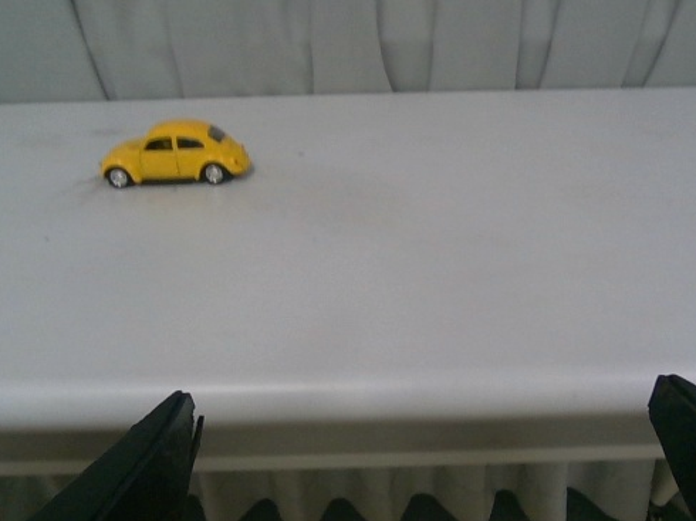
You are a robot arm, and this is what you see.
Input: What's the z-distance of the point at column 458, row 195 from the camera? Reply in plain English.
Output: Roughly 44.6 centimeters from the viewpoint.
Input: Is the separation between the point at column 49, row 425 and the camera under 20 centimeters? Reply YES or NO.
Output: NO
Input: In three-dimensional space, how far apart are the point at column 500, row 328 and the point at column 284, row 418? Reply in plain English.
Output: Best guess: 12.3 centimeters.
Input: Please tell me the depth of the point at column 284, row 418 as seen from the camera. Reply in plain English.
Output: It's 26.4 centimeters away.
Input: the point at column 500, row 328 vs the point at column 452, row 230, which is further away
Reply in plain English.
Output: The point at column 452, row 230 is deeper.
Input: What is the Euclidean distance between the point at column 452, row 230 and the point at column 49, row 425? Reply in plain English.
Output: I get 27.2 centimeters.
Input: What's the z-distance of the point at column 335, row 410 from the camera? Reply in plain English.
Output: Roughly 26.3 centimeters from the viewpoint.
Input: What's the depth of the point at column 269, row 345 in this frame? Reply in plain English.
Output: Roughly 29.3 centimeters from the viewpoint.
